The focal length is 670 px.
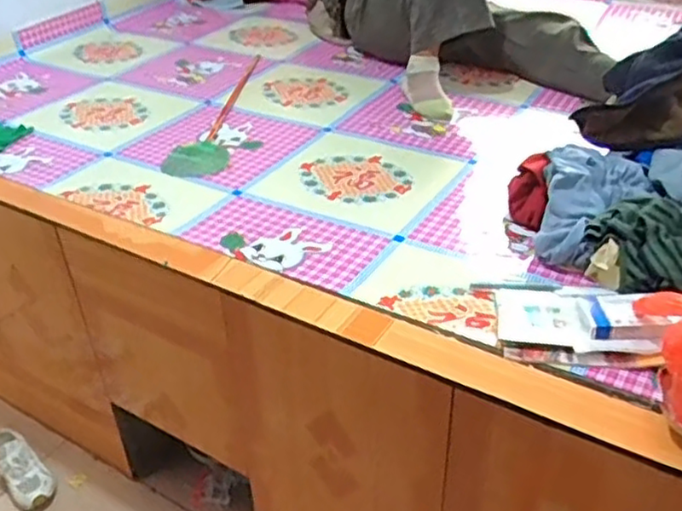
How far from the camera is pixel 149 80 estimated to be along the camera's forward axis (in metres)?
1.911

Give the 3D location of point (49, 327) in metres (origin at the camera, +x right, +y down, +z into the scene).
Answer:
(-0.717, 0.177, 1.651)

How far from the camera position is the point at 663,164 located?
1234 millimetres

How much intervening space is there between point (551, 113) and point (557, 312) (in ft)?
2.786

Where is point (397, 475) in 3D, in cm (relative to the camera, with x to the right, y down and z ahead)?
(8.9, 34.8, 106.1)

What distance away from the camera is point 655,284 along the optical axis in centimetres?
99.4

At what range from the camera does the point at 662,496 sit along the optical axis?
79.8 cm

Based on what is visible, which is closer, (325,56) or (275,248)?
(275,248)

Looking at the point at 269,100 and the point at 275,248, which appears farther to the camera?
the point at 269,100

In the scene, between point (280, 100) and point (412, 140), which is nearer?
point (412, 140)

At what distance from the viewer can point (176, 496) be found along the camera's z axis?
1.673 meters

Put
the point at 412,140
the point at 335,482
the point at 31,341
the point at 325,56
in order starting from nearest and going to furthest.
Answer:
1. the point at 335,482
2. the point at 412,140
3. the point at 31,341
4. the point at 325,56

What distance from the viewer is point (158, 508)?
165.3 cm

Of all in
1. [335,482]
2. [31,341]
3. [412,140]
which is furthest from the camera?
[31,341]

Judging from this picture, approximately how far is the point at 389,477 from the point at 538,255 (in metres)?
0.437

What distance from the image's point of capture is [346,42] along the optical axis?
84.23 inches

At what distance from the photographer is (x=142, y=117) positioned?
1696 mm

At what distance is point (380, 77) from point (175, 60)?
2.113 feet

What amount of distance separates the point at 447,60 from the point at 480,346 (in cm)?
126.2

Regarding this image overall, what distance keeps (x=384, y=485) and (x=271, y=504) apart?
36.4 centimetres

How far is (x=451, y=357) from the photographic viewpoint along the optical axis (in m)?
0.933

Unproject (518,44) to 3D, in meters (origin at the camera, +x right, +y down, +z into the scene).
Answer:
(0.486, -0.577, 1.841)

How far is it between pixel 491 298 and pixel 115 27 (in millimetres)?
1872
